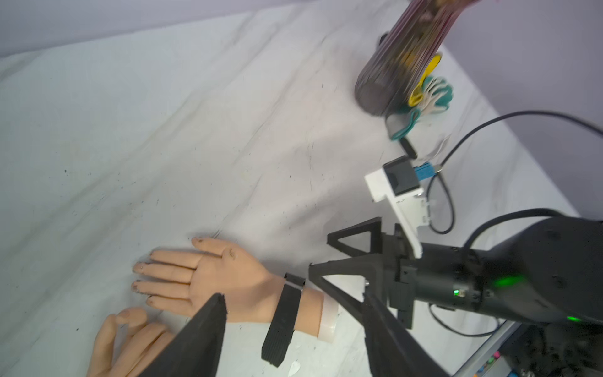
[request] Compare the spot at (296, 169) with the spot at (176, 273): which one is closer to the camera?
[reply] The spot at (176, 273)
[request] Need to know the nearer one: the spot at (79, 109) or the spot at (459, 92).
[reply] The spot at (79, 109)
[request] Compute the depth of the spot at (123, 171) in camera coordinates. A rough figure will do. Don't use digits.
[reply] Thirty-one centimetres
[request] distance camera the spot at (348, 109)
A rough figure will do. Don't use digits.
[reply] Forty-two centimetres
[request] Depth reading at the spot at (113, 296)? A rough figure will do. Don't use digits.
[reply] Twenty-six centimetres
